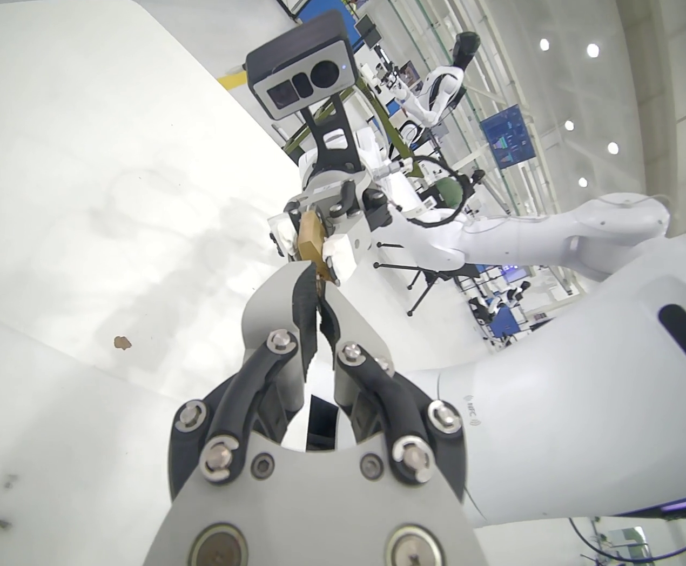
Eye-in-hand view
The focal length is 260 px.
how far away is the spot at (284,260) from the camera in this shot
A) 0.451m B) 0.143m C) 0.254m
A
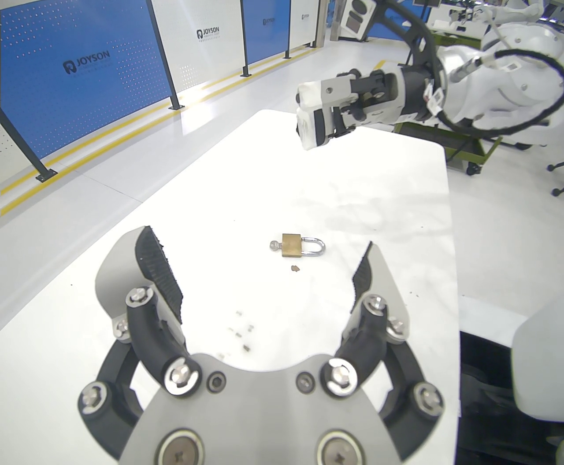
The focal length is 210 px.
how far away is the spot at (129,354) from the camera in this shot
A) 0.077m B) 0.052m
A
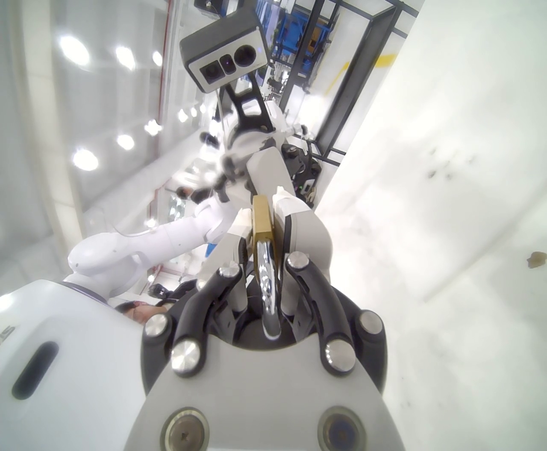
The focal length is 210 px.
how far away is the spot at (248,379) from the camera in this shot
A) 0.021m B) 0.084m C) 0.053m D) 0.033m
C
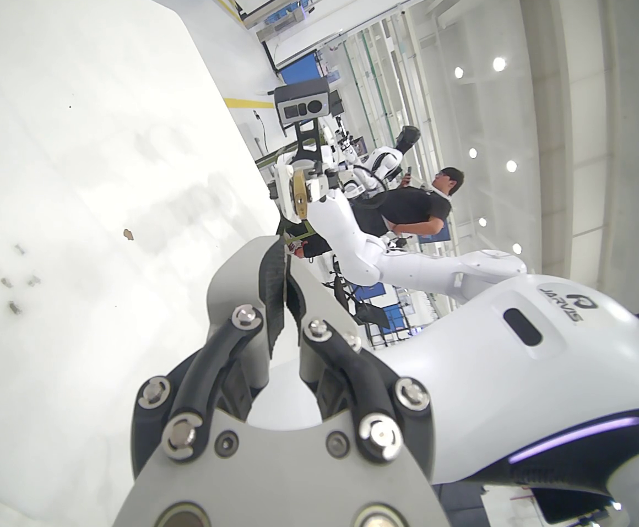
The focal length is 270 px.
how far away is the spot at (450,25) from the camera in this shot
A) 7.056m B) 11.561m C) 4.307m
C
